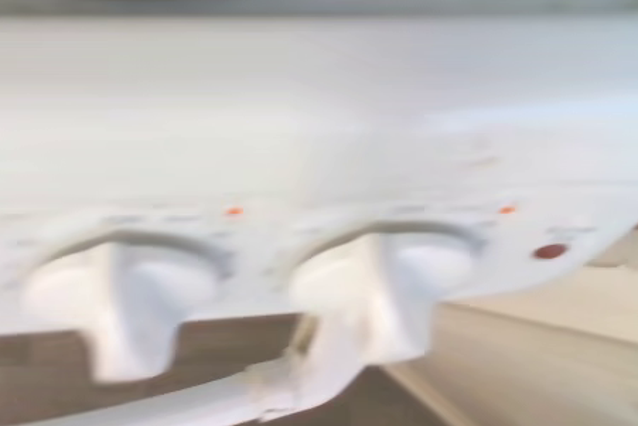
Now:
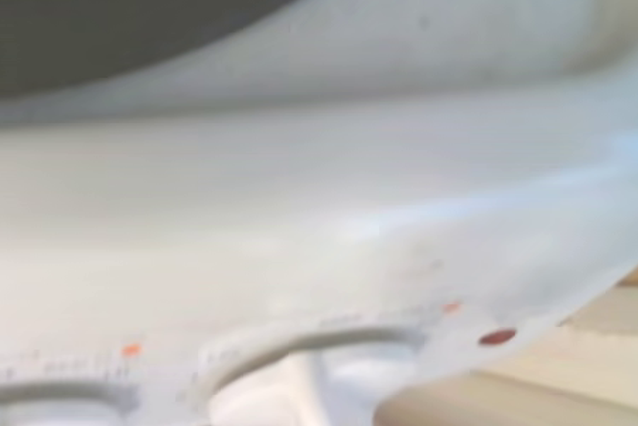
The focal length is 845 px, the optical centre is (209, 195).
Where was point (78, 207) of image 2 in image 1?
[206, 78]
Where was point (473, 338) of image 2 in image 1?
[528, 250]
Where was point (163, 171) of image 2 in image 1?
[274, 56]
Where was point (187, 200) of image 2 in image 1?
[291, 81]
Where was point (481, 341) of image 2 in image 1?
[536, 254]
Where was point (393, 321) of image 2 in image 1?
[455, 218]
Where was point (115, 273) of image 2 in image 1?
[229, 135]
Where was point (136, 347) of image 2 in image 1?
[238, 209]
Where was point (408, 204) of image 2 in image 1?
[472, 103]
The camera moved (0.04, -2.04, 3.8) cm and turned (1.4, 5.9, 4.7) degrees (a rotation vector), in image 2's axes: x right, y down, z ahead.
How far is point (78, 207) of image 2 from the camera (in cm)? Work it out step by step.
In image 1: (206, 78)
Lens distortion: small
Corrected for the turn = (206, 78) rotated by (-1.4, -5.9, -4.7) degrees = (110, 103)
Parallax in y = 103 - 207 = -104 px
Pixels from centre = 103 - 195 = -92 px
Depth = (focal length * move down - pixels from centre * move ahead) / parallax = (845 * (-2.04) - (-92) * 3.8) / (-104) = (-1723.8 - (-349.6)) / (-104) = -1374.2 / (-104) = 13.2 cm
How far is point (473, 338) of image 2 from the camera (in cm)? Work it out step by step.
In image 1: (528, 250)
Lens distortion: small
Corrected for the turn = (528, 250) rotated by (-1.4, -5.9, -4.7) degrees = (437, 247)
Parallax in y = 247 - 338 = -91 px
Pixels from centre = 247 - 195 = 52 px
Depth = (focal length * move down - pixels from centre * move ahead) / parallax = (845 * (-2.04) - 52 * 3.8) / (-91) = (-1723.8 - 197.6) / (-91) = -1921.4 / (-91) = 21.1 cm
